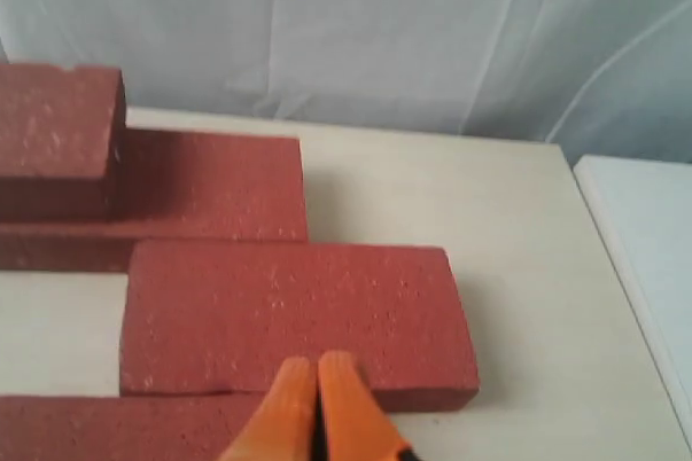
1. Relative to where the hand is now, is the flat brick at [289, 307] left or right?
Left.
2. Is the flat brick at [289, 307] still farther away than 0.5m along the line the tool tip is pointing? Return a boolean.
False
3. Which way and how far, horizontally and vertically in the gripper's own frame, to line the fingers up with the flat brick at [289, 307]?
0.020m left and 0.102m down.
